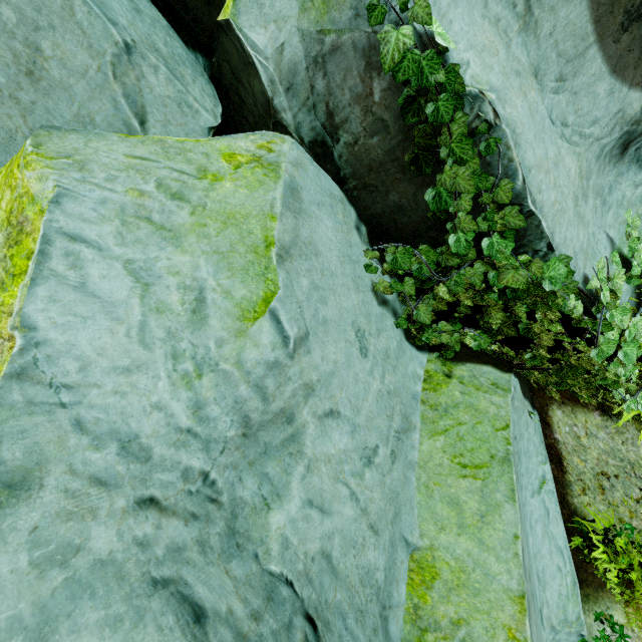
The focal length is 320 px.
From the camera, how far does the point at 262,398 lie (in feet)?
5.47

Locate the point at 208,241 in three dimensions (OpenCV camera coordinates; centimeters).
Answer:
(-62, -44, 176)

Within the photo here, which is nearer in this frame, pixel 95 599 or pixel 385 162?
pixel 95 599

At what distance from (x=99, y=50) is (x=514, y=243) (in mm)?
2776

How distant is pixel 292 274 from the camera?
5.96ft

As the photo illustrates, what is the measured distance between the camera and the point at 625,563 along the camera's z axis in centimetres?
303

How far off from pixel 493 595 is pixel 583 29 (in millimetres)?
3699

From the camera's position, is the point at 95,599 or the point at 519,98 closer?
the point at 95,599

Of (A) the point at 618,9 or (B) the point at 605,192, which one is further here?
(B) the point at 605,192

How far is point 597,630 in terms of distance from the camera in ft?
9.66

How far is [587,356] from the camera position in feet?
8.40

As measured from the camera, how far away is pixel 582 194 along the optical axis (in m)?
2.58

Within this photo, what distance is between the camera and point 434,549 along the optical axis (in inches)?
86.0

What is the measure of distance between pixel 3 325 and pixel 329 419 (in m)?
1.60

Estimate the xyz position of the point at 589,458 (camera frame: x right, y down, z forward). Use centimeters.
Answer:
(274, 141, 328)

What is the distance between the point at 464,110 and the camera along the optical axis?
1.80 metres

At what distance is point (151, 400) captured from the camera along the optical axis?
1.44 metres

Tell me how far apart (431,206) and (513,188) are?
1.69 feet

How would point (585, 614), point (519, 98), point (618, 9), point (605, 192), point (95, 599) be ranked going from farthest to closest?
point (585, 614)
point (605, 192)
point (618, 9)
point (519, 98)
point (95, 599)

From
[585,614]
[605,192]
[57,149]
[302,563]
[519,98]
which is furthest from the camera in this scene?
[585,614]

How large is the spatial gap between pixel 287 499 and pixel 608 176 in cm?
373

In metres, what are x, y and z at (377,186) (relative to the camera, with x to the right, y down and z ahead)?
(0.42, -1.01, 2.40)

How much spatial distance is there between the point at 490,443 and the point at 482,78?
253 centimetres
